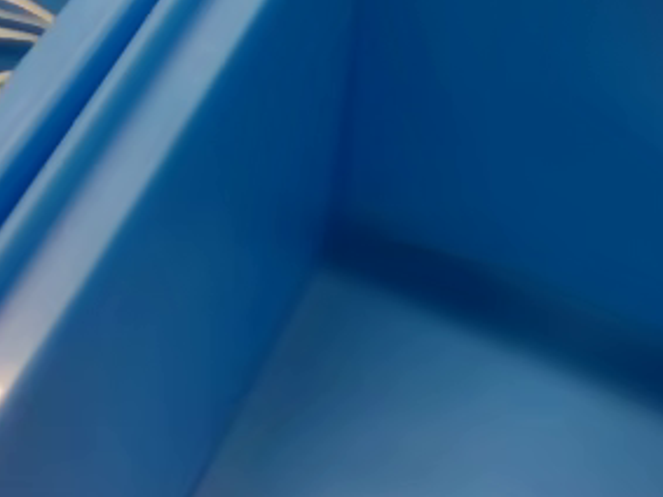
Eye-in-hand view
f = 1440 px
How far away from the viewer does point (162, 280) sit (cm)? 20.7
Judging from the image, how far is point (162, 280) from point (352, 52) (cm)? 7.6
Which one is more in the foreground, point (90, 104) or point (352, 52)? point (90, 104)
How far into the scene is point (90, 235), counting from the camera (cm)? 17.9
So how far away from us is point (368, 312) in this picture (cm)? 31.1
